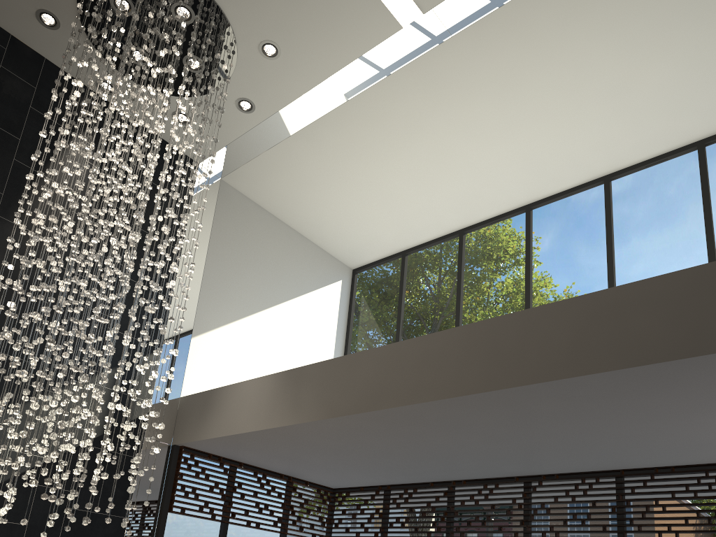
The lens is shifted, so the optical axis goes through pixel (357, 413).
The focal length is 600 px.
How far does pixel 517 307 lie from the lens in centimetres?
654

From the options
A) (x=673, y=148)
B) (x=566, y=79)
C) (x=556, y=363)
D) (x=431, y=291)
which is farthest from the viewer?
(x=431, y=291)

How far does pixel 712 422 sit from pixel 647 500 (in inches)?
53.4

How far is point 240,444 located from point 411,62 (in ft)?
12.1

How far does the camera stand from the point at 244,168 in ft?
21.8

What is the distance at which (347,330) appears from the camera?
323 inches

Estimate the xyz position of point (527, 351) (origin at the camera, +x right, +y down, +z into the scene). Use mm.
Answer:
(1016, -372, 3614)

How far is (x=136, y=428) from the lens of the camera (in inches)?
224

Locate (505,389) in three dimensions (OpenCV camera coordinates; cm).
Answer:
(90, -14, 365)

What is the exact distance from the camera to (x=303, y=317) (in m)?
7.60

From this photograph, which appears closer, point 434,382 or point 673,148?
point 434,382

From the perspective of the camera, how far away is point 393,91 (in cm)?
548

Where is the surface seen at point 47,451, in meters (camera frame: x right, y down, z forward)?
(-2.36, 0.29, 4.57)

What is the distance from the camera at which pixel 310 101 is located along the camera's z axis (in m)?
5.67

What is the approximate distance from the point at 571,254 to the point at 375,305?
264 cm

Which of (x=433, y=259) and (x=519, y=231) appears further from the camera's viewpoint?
(x=433, y=259)

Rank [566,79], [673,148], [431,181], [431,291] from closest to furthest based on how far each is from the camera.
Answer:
[566,79] → [673,148] → [431,181] → [431,291]

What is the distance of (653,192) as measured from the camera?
5891 millimetres

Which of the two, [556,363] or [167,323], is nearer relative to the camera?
[556,363]

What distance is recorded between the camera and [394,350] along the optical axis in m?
4.34

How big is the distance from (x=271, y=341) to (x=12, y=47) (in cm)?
360

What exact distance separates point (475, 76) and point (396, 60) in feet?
2.29

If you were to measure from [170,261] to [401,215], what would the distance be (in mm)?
2761
